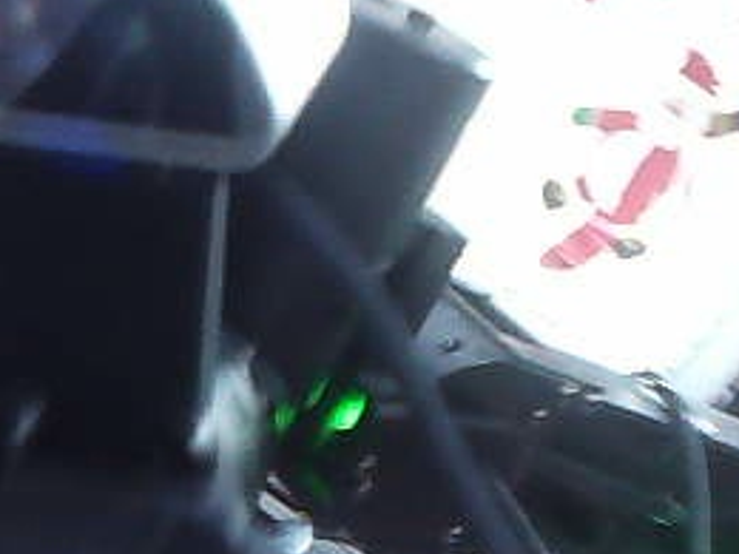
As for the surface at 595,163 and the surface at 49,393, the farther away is the surface at 595,163.
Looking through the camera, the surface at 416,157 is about 23.1 centimetres away.
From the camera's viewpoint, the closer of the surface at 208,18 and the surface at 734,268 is the surface at 208,18.
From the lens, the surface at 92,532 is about 14.5 centimetres away.
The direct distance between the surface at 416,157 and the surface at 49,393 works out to 8.7 centimetres.
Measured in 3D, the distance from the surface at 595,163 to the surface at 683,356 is 39.3 centimetres.
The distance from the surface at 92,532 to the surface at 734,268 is 233.3 centimetres.
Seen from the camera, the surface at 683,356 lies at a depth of 238.3 centimetres.
